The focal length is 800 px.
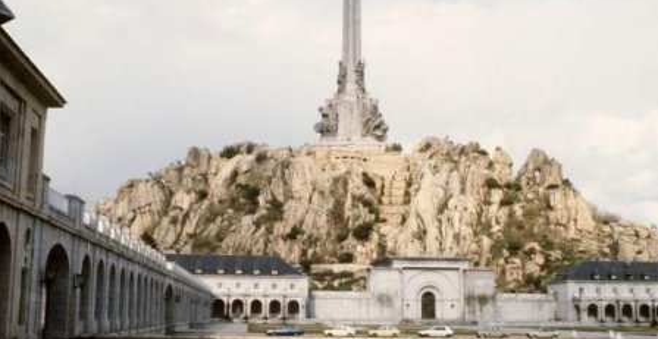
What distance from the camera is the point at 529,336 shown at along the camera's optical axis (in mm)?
48388

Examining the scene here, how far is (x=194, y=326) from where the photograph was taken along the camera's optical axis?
72.7 meters

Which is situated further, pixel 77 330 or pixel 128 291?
pixel 128 291

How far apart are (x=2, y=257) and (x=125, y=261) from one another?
17.7 metres

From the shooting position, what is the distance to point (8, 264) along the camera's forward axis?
85.5 ft

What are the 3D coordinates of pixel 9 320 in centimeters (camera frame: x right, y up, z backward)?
(-1046, -495, -2608)

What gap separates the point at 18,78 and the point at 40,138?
355 centimetres

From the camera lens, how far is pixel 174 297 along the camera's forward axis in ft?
213

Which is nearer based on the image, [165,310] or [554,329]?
[165,310]

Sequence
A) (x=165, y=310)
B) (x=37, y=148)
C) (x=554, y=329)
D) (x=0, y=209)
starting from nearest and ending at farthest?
1. (x=0, y=209)
2. (x=37, y=148)
3. (x=165, y=310)
4. (x=554, y=329)

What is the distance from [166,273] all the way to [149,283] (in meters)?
7.51

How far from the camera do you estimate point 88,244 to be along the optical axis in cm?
3535

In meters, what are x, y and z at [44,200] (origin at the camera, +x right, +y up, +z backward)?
(-10.61, -1.15, -29.73)

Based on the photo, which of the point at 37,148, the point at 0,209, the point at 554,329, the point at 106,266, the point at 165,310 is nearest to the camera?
the point at 0,209

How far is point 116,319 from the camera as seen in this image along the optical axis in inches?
1630

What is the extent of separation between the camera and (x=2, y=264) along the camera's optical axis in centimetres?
2612

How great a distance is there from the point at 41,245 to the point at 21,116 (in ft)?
15.7

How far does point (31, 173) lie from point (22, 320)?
17.3 feet

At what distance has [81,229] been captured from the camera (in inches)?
1335

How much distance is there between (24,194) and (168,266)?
34566 mm

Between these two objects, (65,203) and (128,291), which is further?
(128,291)

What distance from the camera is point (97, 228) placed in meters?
37.1

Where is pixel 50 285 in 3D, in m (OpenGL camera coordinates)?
(-10.94, -4.56, -31.32)
